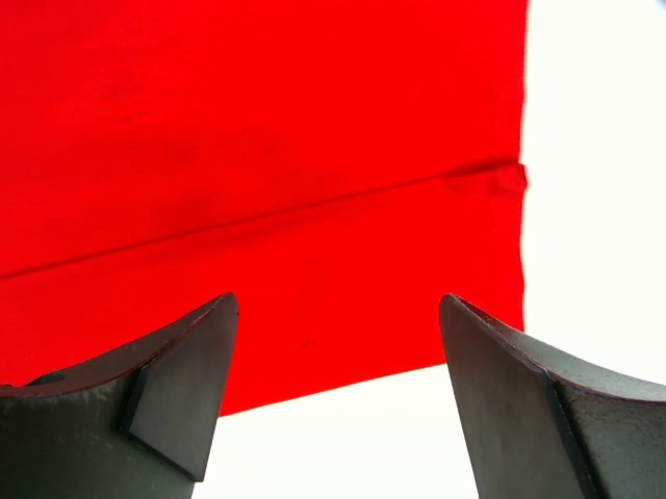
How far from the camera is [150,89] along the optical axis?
0.641 feet

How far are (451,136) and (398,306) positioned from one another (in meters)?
0.106

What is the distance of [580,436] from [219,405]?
0.336 feet

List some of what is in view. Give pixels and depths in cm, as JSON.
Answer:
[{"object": "red t-shirt", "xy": [261, 155], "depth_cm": 21.5}]

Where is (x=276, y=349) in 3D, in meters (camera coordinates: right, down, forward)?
(-0.040, 0.058, 0.254)

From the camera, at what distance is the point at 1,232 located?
0.202m

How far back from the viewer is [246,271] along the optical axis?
0.767 feet

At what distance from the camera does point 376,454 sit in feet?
0.974

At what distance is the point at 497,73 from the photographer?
0.736ft

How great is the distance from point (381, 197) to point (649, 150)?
0.179 metres

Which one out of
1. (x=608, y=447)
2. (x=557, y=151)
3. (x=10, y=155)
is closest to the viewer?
(x=608, y=447)

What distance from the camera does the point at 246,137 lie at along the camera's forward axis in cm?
21.1

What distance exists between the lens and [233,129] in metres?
0.208

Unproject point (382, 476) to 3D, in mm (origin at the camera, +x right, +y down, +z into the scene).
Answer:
(31, 166, 305)

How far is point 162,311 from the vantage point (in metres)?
0.232

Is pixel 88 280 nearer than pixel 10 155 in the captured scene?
No

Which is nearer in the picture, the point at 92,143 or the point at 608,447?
the point at 608,447

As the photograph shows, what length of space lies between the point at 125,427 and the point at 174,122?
16.8cm
